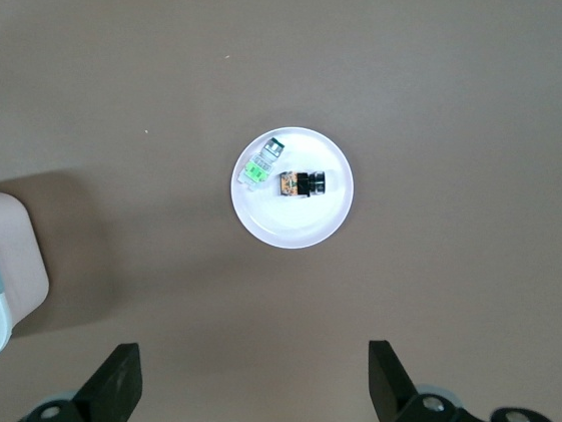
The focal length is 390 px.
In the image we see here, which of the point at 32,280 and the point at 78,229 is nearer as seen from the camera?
the point at 32,280

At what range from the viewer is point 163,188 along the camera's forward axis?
604 mm

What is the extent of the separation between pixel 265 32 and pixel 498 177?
414 mm

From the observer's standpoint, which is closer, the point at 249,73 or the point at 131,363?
the point at 131,363

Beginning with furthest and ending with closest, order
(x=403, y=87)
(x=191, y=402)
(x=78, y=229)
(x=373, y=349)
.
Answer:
(x=191, y=402) → (x=78, y=229) → (x=403, y=87) → (x=373, y=349)

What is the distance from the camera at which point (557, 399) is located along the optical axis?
25.61 inches

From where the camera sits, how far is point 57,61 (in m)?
0.575

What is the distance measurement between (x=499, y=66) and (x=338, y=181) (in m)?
0.290

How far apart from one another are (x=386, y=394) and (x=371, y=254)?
50.3 cm

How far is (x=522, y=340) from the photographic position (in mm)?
634

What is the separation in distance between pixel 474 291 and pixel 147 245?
52.9 centimetres

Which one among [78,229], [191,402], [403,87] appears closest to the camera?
[403,87]

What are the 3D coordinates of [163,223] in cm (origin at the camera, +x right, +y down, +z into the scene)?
(-18.5, 1.9, 61.3)

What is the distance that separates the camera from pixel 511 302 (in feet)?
2.047

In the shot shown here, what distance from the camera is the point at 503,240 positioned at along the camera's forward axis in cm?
60.7

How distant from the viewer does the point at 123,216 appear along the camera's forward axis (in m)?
0.612

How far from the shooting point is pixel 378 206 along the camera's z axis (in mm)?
602

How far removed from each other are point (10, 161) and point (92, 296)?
248 millimetres

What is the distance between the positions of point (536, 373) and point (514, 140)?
38.9 cm

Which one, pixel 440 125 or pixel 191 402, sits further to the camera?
pixel 191 402

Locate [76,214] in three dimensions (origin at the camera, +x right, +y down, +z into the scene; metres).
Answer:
(-0.325, 0.005, 0.613)

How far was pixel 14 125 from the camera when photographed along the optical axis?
59.2 cm

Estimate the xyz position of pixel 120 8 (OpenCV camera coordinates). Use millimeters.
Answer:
(-235, -297, 561)
